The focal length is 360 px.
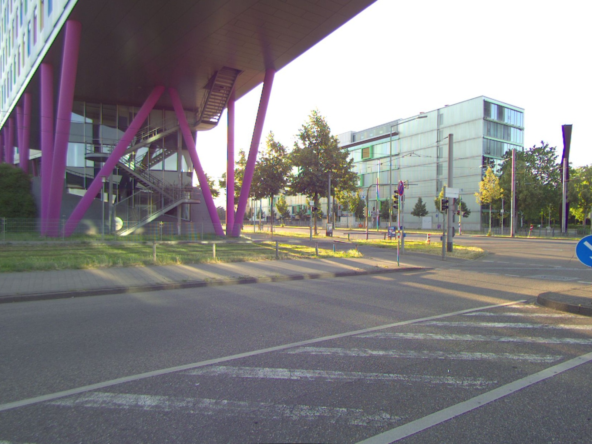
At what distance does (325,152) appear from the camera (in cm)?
3802

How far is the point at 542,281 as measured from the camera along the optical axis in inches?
406

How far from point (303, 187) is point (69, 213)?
2291cm

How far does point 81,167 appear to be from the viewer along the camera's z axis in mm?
33045

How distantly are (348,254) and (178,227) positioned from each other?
2032 centimetres

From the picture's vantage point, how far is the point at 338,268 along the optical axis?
39.9 ft

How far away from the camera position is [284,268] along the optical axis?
38.8 ft

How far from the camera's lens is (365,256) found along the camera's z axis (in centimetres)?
1609

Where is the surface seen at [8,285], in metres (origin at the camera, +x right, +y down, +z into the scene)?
(-6.32, 1.34, 7.97)

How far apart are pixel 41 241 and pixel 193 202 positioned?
19.1 metres

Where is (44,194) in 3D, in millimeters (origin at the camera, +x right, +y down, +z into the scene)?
(-17679, -1872, 25576)

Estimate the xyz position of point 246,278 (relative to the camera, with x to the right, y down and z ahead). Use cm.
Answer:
(-139, 149, 1011)

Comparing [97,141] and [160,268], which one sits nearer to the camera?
[160,268]

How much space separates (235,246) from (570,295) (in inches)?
629

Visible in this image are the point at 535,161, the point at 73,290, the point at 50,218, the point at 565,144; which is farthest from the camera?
the point at 535,161

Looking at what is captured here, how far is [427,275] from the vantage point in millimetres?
11310

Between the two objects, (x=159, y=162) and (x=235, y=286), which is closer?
(x=235, y=286)

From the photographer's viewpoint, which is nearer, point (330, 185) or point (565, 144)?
point (330, 185)

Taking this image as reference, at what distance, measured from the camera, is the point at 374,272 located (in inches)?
477

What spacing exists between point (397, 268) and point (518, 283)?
4.34 m

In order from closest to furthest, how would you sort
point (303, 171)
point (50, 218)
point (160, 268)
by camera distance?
point (160, 268)
point (50, 218)
point (303, 171)

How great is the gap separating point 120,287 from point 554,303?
29.9ft

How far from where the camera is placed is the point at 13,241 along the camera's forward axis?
19.0 metres
